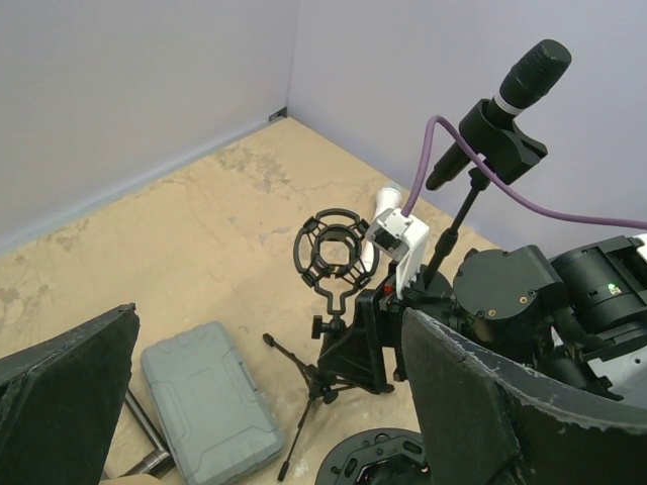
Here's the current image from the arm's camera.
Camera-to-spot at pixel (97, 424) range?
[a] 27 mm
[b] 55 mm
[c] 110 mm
[c] 110 mm
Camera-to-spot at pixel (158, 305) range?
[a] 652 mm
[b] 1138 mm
[a] 652 mm
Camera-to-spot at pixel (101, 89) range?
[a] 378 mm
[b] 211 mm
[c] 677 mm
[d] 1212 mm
[c] 677 mm
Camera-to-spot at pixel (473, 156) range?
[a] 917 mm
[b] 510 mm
[b] 510 mm
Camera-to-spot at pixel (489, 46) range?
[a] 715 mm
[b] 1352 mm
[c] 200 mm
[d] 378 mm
[a] 715 mm
